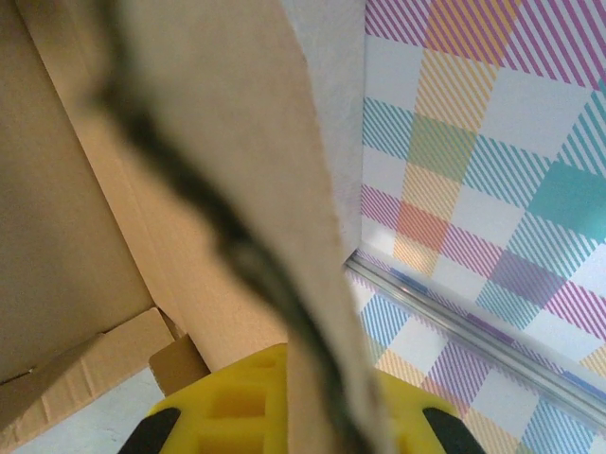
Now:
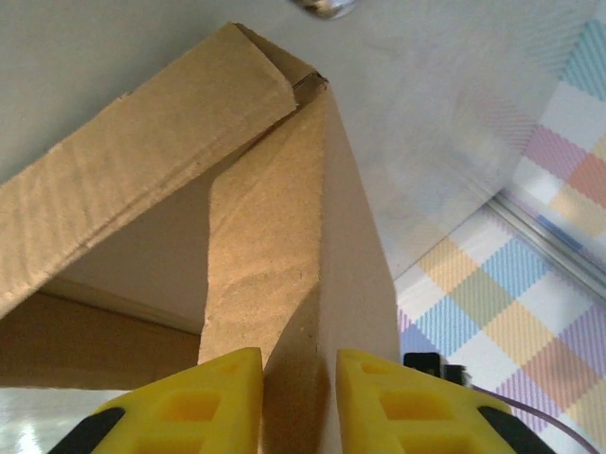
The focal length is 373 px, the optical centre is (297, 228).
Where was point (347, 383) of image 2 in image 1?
on the gripper
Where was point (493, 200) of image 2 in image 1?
[351, 259]
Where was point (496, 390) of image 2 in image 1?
hidden
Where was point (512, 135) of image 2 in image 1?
[342, 191]
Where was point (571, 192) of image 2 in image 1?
[403, 239]
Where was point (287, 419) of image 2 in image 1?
moved
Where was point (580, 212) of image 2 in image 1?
[415, 255]
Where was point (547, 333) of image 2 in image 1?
[420, 374]
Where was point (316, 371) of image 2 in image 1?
moved
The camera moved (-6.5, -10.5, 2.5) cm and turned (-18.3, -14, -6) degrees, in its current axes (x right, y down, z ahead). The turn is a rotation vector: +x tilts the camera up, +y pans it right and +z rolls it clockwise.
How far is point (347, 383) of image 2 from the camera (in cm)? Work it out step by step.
Same point in image 1: it moves with the camera, so can't triangulate
Depth by eye: about 7.3 cm
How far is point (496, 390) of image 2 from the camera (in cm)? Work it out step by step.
Same point in image 1: hidden, so can't triangulate
Depth by eye: about 66.3 cm
